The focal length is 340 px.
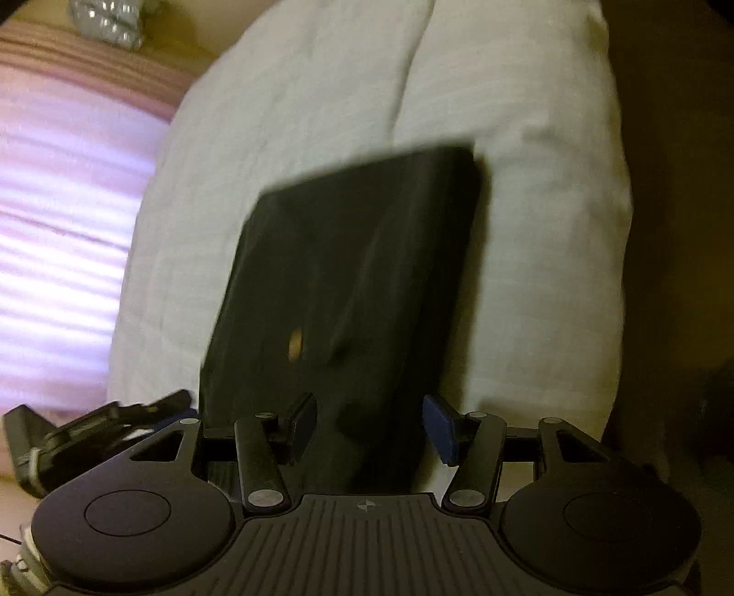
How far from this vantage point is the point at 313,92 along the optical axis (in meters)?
0.386

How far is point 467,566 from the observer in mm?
43

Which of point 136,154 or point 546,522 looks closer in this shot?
point 546,522

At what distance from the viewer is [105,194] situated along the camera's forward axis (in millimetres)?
1251

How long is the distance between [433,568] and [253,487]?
39 mm

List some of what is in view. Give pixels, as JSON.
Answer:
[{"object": "dark garment", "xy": [358, 266]}, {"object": "pink striped cover", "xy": [60, 229]}, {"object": "white sheet", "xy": [528, 229]}]

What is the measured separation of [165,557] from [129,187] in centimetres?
193.1

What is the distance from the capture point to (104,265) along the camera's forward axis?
1.260 meters

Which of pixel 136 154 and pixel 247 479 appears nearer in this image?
pixel 247 479

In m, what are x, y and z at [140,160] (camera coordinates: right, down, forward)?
(-1.214, -0.841, 1.364)

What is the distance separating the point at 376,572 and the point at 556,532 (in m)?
0.033

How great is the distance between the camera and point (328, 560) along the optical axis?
0.045 meters

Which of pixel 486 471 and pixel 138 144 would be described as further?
pixel 138 144

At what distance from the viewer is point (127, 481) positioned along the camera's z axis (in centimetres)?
5.4

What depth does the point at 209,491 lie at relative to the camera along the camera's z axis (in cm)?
5.7

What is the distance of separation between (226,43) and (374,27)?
1988 millimetres

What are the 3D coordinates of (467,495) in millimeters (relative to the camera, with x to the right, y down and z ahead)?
(19, 35, 61)

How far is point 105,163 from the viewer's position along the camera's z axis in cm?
121.5
